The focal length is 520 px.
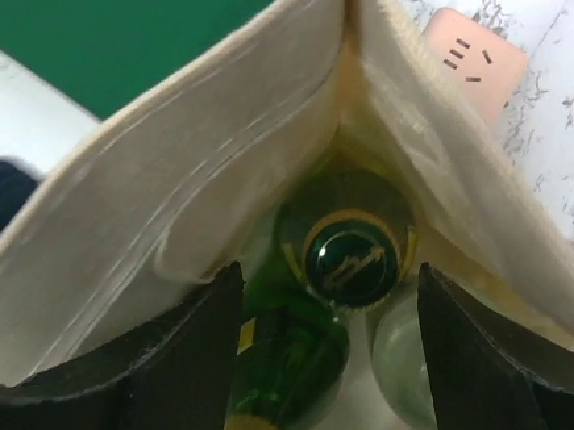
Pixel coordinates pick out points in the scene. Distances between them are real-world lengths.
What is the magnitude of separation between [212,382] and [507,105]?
27.1 centimetres

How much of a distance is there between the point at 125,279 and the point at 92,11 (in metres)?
0.228

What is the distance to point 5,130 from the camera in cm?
34.7

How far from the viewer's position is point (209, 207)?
0.346 ft

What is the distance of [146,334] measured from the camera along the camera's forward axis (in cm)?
9.8

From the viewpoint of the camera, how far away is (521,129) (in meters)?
0.310

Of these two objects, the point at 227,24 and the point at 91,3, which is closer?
the point at 227,24

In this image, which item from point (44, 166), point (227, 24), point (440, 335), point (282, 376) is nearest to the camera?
point (440, 335)

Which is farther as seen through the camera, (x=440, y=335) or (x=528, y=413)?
(x=440, y=335)

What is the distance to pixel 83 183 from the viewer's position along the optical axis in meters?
0.074

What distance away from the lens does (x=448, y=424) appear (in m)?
0.108

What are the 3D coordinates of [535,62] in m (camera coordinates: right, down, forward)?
(0.156, -0.096, 0.308)

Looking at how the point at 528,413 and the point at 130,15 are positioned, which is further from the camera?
the point at 130,15

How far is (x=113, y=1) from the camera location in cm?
27.5

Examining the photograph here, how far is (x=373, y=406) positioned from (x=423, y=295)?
20.8 centimetres

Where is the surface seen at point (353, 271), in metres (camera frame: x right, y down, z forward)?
(0.018, 0.015, 0.138)

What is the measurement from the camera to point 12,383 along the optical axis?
9.0cm

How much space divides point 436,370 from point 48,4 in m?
0.277

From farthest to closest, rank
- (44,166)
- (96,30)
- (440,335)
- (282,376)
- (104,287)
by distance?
(44,166), (96,30), (282,376), (440,335), (104,287)

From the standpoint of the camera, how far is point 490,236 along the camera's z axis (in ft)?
0.267

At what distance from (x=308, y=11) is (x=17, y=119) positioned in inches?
12.79

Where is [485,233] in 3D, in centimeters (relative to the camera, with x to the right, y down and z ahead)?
(3.3, 0.3, 8.3)
